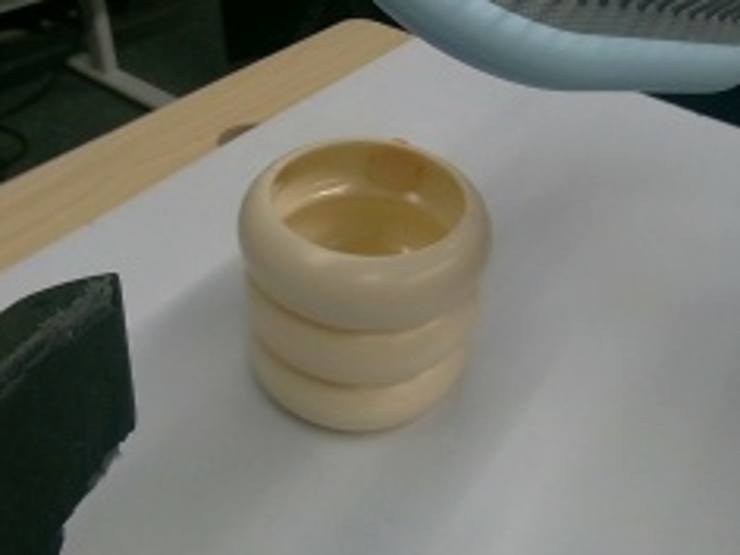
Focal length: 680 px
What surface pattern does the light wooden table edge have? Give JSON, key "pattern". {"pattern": "wood grain"}
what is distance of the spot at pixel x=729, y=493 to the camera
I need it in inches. approximately 11.7 in
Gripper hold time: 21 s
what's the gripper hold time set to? 21 s
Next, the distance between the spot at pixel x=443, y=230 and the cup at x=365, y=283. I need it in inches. approximately 2.5 in
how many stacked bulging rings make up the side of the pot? There are three stacked rings.
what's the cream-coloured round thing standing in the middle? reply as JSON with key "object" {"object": "cup"}
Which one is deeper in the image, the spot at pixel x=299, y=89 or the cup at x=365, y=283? the spot at pixel x=299, y=89
